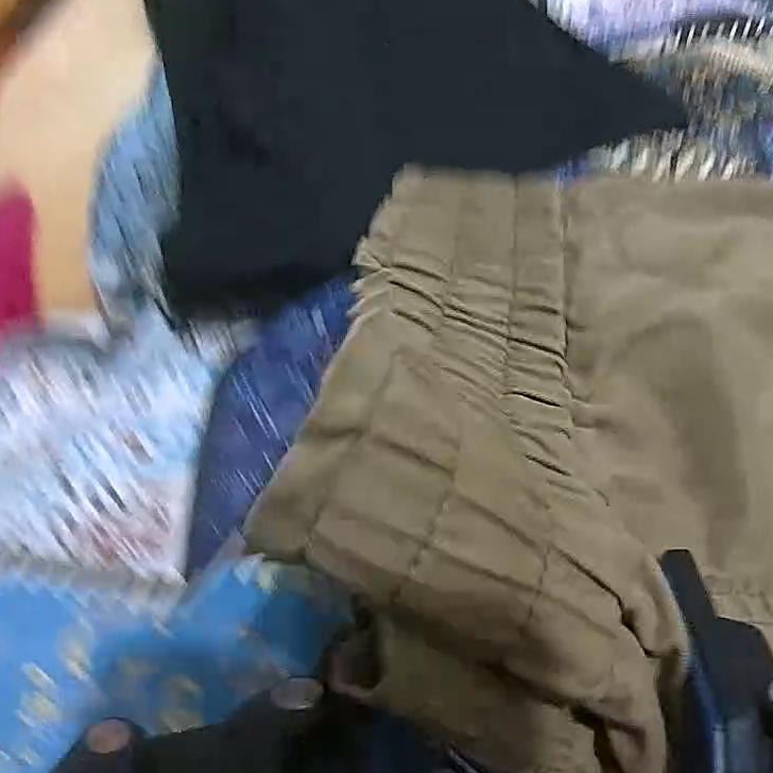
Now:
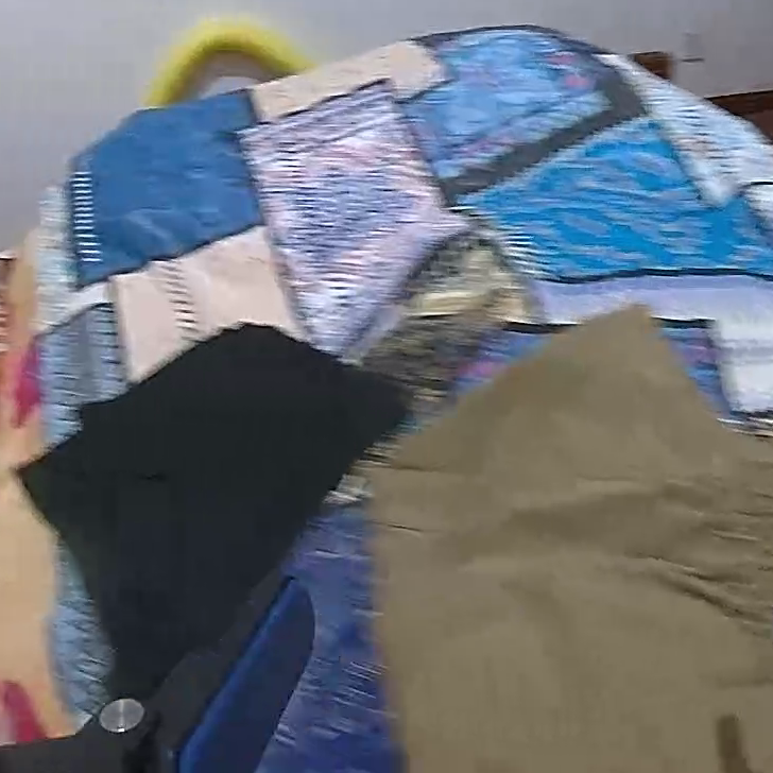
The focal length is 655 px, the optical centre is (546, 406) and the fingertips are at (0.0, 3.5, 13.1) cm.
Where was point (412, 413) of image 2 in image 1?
[688, 133]
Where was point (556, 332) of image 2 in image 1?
out of view
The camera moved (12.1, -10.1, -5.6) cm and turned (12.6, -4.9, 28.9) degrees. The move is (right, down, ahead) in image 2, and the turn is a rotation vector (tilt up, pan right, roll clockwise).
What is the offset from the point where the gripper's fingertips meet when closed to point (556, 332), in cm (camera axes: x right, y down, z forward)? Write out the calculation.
Same point in image 1: out of view, so can't triangulate
Estimated depth ~ 37.8 cm
Right of the camera = (x - centre x) * depth / focal length = (556 - 546) * 37.8 / 655 = 0.6 cm
Down from the camera = (y - centre y) * depth / focal length = (332 - 406) * 37.8 / 655 = -4.3 cm
Offset = (right, down, depth) - fingertips = (0.6, -4.3, 37.8) - (0.0, 3.5, 13.1) = (0.6, -7.8, 24.7) cm
Between the fingers? no
